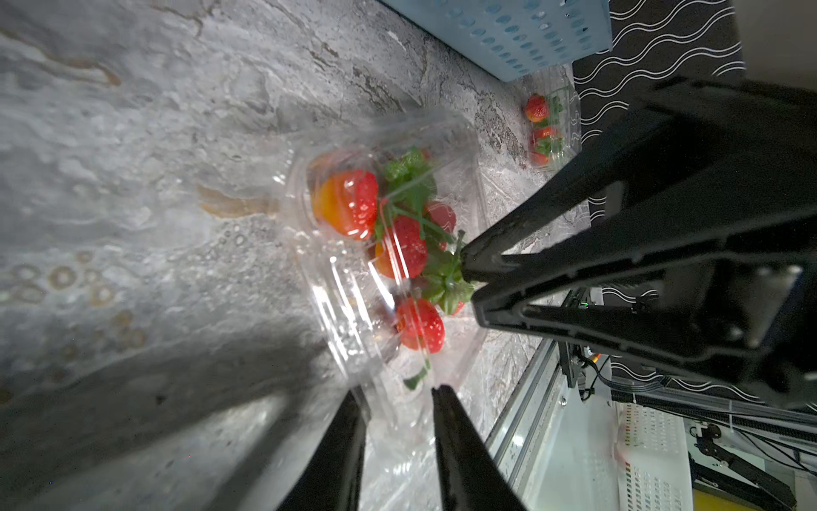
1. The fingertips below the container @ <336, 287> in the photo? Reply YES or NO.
YES
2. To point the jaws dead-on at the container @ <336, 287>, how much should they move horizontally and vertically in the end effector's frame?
left: 1.1in, up: 0.9in
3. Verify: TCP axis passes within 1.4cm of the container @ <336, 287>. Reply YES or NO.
NO
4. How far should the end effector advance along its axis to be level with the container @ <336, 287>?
1.2in
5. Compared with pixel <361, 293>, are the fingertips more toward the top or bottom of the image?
bottom
